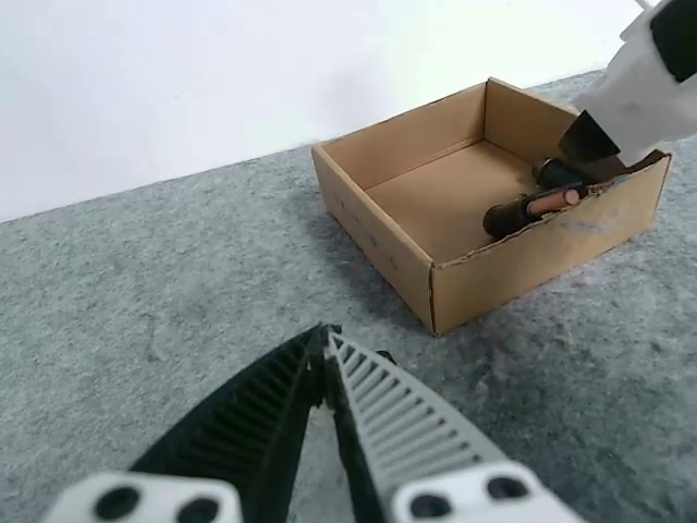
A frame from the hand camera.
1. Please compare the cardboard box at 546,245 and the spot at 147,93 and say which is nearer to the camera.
The cardboard box at 546,245
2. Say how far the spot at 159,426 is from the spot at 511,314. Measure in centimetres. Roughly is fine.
Approximately 19 centimetres
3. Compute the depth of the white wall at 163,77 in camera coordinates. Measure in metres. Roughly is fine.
Approximately 0.40 metres
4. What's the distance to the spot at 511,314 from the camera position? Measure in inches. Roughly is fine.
Approximately 10 inches
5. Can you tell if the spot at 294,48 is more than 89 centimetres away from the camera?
No
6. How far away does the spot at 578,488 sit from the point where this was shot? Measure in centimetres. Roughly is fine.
Approximately 19 centimetres
